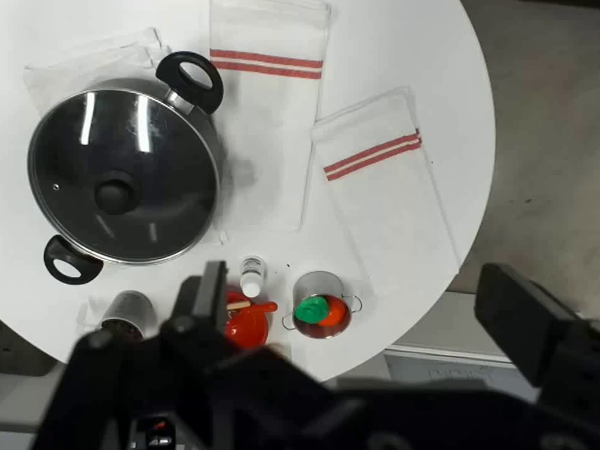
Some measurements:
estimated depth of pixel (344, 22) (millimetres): 610
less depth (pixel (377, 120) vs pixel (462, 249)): pixel (377, 120)
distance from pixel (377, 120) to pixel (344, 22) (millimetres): 141
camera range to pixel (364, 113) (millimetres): 668
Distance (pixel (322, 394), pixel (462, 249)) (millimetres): 754
